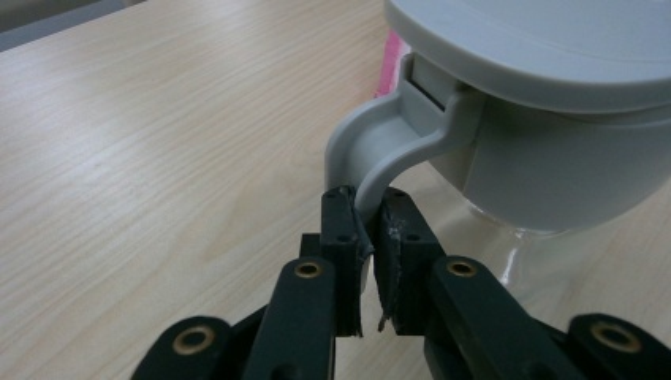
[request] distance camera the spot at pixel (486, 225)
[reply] That's 17.2 cm.
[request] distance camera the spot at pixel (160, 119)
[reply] That's 24.4 cm.
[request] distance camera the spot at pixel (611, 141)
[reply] That's 7.2 cm.
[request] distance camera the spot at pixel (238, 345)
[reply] That's 6.1 cm.
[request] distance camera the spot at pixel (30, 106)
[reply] That's 26.1 cm.
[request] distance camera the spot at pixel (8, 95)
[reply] That's 27.2 cm.
